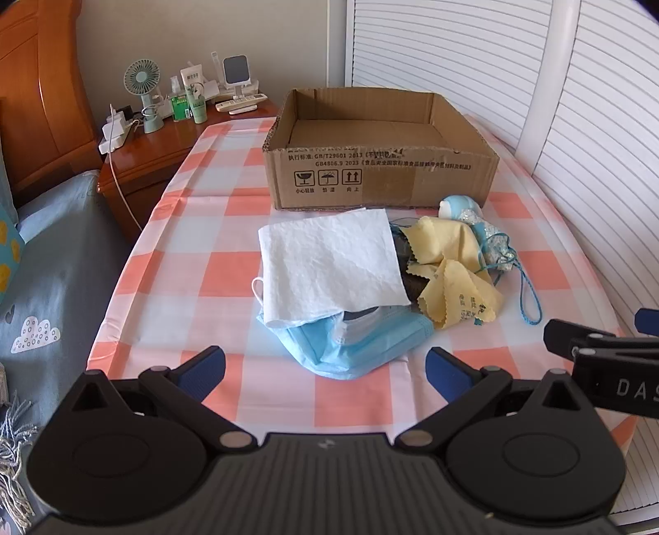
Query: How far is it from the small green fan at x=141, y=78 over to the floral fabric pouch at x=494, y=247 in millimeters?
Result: 857
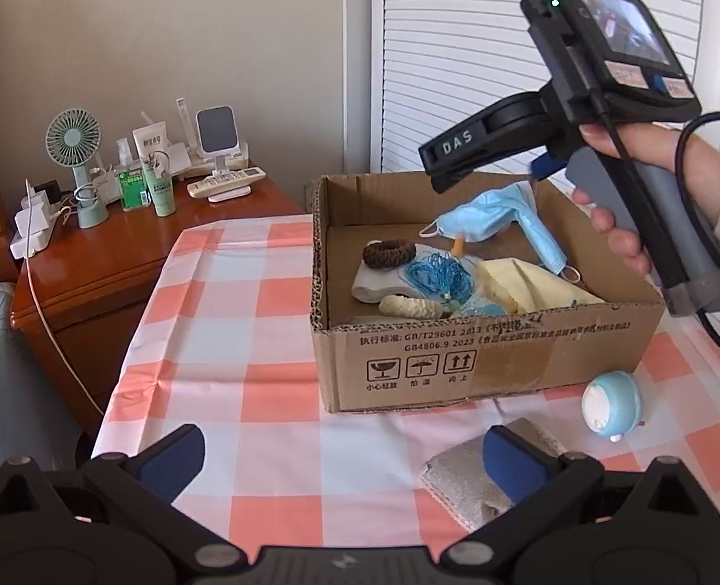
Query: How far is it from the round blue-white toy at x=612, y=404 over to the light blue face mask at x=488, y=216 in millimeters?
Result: 213
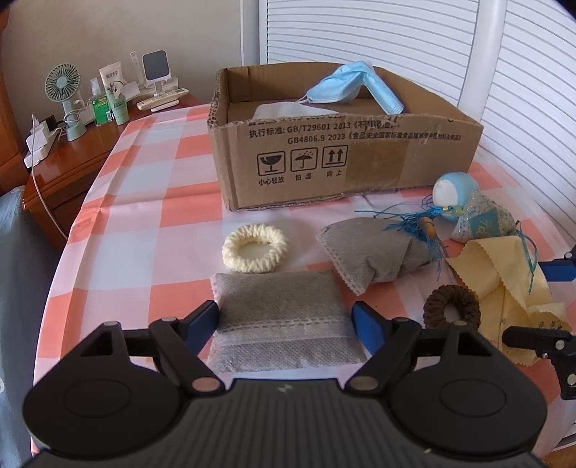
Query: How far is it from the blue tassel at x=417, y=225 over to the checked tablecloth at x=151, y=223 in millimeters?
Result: 210
